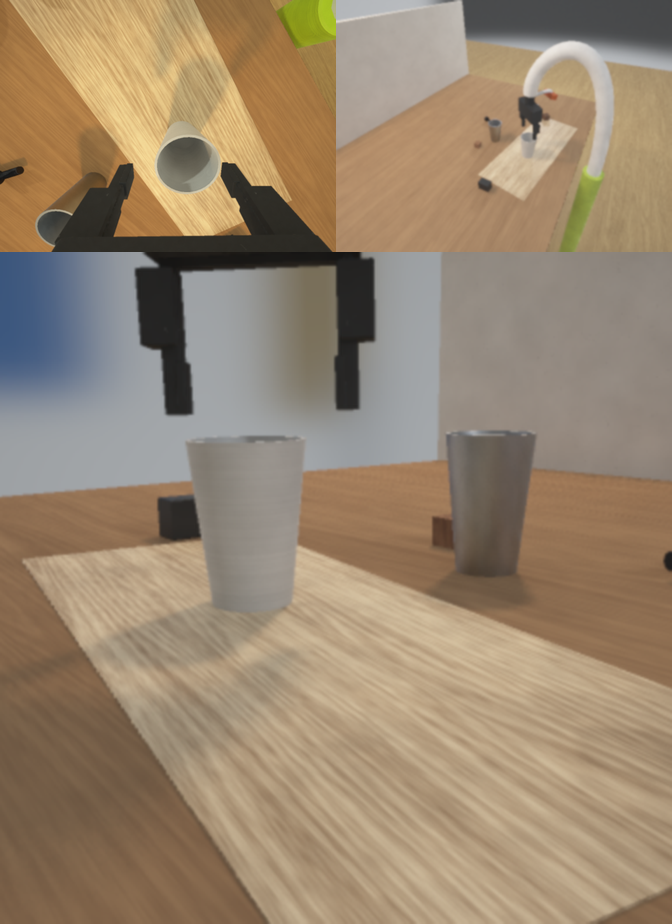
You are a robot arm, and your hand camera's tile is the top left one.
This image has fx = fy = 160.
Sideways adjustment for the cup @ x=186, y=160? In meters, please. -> Approximately 0.021 m to the right.
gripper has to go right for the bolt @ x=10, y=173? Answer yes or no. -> No
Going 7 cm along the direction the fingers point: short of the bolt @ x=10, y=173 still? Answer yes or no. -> Yes
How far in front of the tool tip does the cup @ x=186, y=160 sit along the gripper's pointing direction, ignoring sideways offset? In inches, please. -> Around 3.3 in to go.
